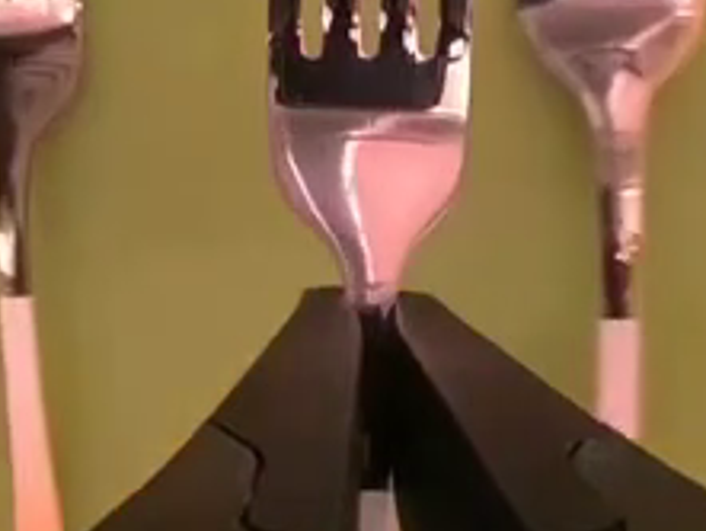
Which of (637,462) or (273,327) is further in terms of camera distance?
(273,327)

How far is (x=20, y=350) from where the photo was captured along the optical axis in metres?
0.154

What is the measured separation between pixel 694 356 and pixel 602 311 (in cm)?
1.6

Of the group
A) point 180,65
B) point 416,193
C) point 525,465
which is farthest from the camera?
point 180,65

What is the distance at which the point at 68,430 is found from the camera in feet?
0.519

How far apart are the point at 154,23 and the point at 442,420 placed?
0.283ft

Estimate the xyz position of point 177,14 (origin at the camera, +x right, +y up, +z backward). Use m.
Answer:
(-0.025, 0.036, -0.144)

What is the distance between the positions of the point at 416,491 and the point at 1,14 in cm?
9.5

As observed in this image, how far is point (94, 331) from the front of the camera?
155mm

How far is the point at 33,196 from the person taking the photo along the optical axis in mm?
151

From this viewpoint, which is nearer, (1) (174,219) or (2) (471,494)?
(2) (471,494)

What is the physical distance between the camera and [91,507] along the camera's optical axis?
0.160 meters

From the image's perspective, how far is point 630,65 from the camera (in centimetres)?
13.6

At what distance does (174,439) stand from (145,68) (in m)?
0.055

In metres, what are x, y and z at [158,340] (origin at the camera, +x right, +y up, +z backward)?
(-0.029, -0.011, -0.154)

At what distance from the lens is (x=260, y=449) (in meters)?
0.071

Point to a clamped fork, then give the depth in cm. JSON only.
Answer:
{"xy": [368, 161], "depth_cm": 10.5}

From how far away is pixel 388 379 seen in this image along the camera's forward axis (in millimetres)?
93
